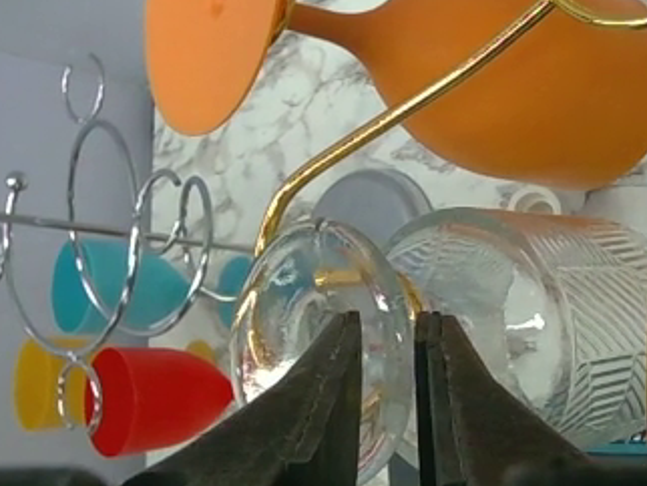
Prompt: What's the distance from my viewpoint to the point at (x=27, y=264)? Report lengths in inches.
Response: 35.8

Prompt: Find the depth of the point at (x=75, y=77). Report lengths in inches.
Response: 38.2

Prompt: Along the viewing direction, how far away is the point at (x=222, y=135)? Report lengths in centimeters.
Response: 84.9

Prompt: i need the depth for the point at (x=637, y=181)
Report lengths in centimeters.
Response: 46.9

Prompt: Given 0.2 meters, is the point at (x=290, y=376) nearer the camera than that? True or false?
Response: true

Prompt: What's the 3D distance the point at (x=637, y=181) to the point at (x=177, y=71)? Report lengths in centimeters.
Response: 33.8

